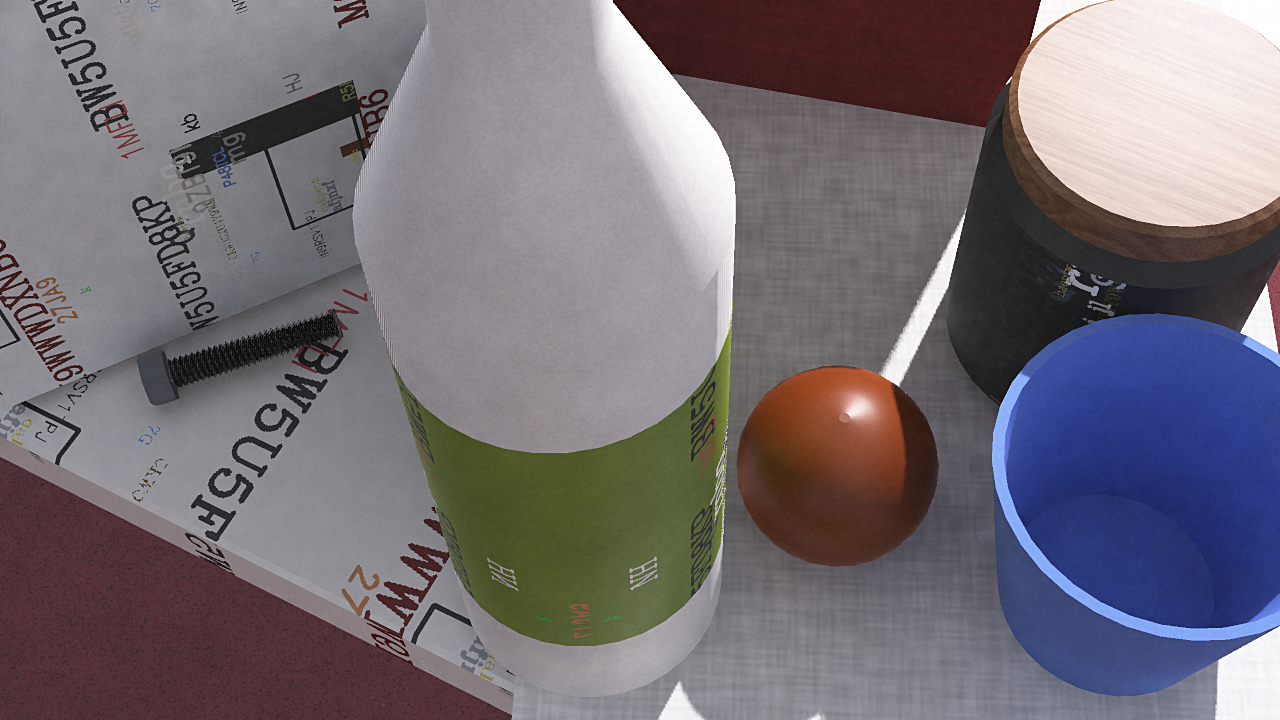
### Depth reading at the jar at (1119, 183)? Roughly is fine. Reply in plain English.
That's 43 cm.

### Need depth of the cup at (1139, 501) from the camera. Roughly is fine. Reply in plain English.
About 50 cm.

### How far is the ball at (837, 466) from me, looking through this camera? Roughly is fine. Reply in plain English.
About 45 cm.

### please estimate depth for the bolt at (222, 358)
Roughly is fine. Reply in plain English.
About 53 cm from the camera.

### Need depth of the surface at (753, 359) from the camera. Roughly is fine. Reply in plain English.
Depth: 53 cm.

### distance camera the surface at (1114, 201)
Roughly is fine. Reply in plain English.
The depth is 42 cm.

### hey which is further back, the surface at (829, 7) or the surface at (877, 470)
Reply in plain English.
My answer is the surface at (829, 7).

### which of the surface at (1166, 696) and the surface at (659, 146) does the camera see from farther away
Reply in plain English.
The surface at (1166, 696) is the farther one.

